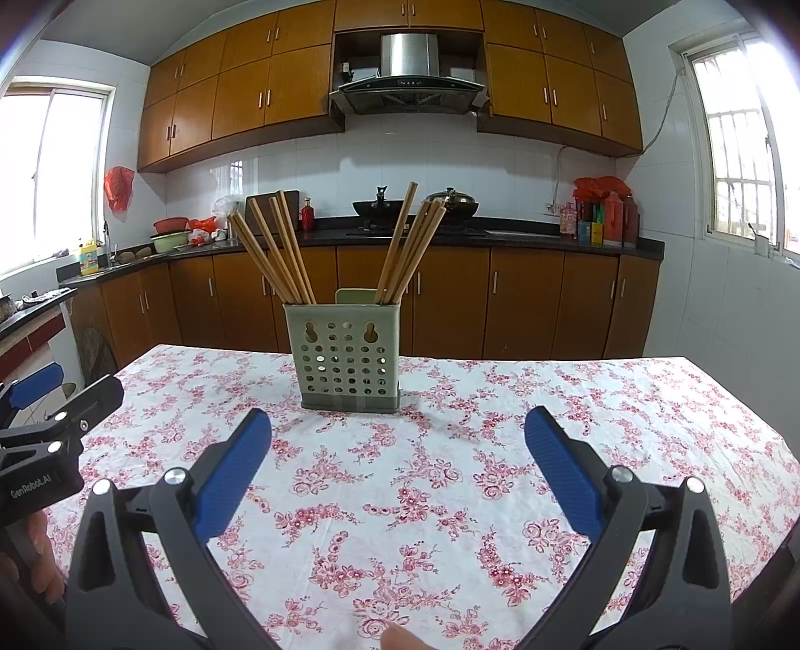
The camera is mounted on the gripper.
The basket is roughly 128 mm across.
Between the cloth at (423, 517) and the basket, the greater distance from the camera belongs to the basket.
